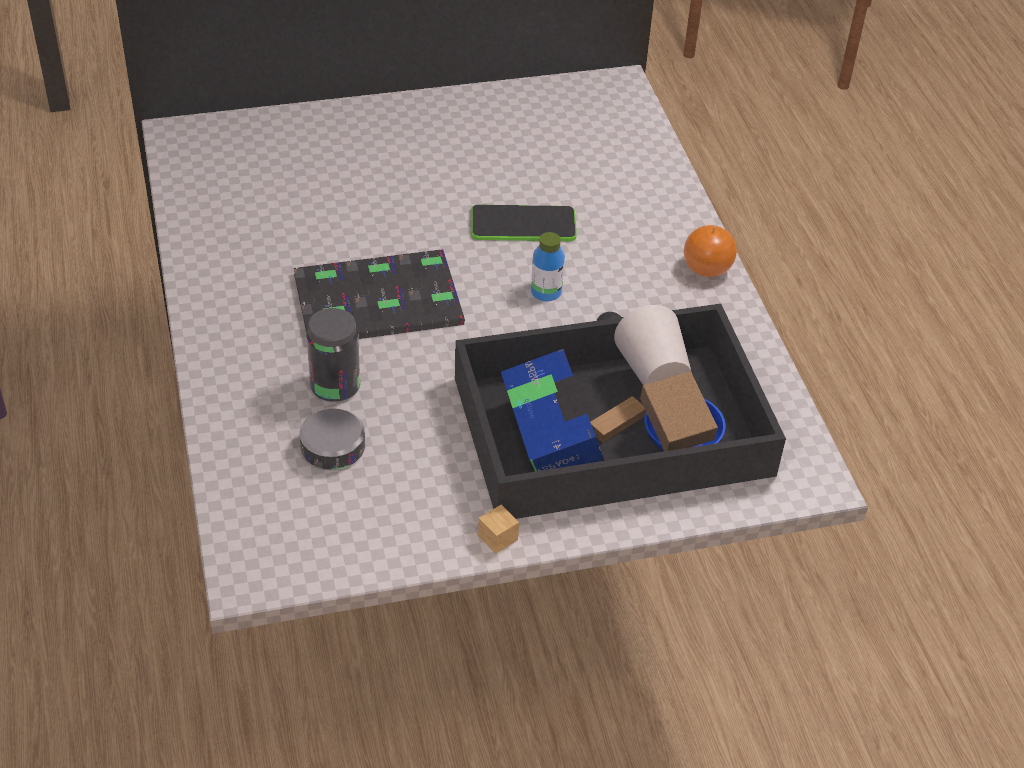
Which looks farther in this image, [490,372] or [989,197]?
[989,197]

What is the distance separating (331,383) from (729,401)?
546 mm

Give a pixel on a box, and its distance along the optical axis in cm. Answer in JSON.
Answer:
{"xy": [678, 412], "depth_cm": 205.2}

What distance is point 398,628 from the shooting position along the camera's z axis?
2656mm

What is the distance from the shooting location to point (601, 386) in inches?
86.30

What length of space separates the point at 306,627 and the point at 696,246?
927 millimetres

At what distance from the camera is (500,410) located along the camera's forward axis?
215.3cm

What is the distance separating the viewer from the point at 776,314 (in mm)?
3231

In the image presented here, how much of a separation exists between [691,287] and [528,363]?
0.355 m

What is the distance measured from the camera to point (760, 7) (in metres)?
4.028

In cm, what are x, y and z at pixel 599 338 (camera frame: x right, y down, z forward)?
(12.1, -6.3, 219.1)

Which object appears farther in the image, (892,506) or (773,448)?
(892,506)

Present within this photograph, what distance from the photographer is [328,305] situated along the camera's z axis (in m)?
2.271

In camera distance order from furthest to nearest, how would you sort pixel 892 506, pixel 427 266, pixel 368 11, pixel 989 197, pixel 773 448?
1. pixel 989 197
2. pixel 892 506
3. pixel 368 11
4. pixel 427 266
5. pixel 773 448

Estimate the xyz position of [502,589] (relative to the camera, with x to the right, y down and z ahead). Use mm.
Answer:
(-16, 353, 2720)

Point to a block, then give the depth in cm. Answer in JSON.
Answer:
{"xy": [618, 419], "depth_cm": 212.8}

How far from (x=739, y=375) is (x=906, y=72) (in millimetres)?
1969

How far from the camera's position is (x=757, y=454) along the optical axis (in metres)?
2.049

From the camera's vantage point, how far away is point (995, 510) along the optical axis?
2.888m
